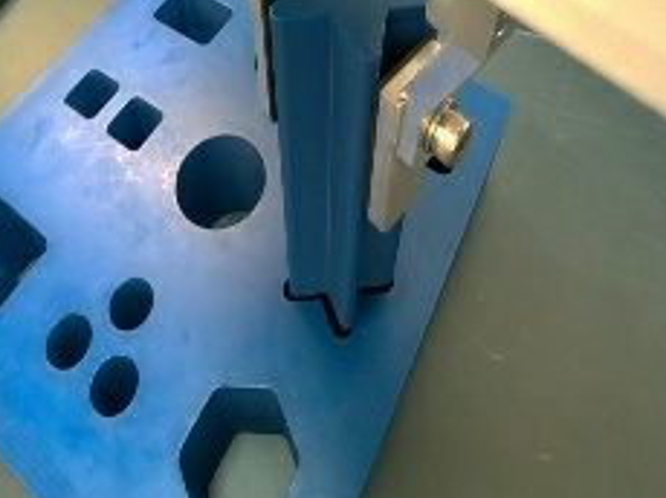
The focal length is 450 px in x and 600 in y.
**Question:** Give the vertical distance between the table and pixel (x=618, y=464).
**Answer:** 0 mm

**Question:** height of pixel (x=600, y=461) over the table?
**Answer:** 0 mm

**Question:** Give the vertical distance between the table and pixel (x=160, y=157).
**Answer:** 50 mm

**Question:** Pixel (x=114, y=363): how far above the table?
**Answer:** 47 mm

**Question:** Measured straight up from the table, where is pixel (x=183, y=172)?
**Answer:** 46 mm

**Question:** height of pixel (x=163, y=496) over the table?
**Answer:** 50 mm

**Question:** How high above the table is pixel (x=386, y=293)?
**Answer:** 50 mm

